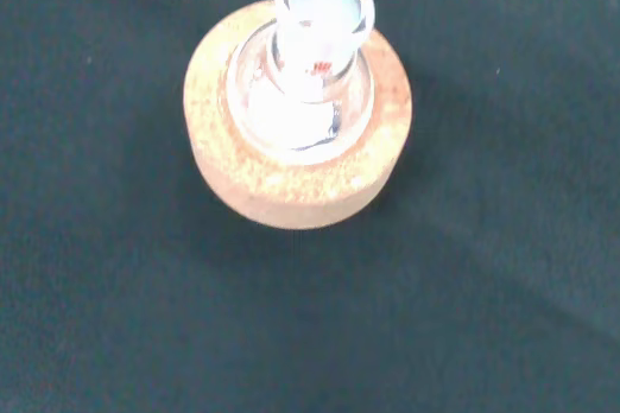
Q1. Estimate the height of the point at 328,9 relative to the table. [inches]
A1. 3.5 in

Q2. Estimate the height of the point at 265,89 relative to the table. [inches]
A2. 1.7 in

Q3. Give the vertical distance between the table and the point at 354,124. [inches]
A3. 1.3 in

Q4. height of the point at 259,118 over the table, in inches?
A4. 1.4 in

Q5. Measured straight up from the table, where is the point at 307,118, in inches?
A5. 1.5 in

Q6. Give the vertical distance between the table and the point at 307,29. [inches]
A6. 3.1 in

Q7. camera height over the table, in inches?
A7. 10.1 in

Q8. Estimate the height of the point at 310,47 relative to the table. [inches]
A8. 2.8 in

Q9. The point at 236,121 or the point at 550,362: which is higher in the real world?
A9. the point at 236,121

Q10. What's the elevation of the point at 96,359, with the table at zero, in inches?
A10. 0.0 in

